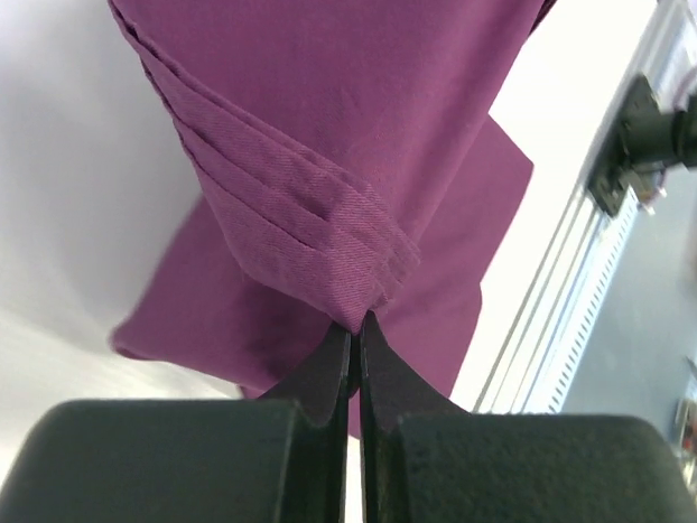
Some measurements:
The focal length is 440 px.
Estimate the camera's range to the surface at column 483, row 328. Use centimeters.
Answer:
41.9
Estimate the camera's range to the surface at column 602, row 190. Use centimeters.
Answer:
52.2
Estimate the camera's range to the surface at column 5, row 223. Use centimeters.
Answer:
21.9
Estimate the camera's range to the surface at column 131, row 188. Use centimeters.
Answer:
24.9
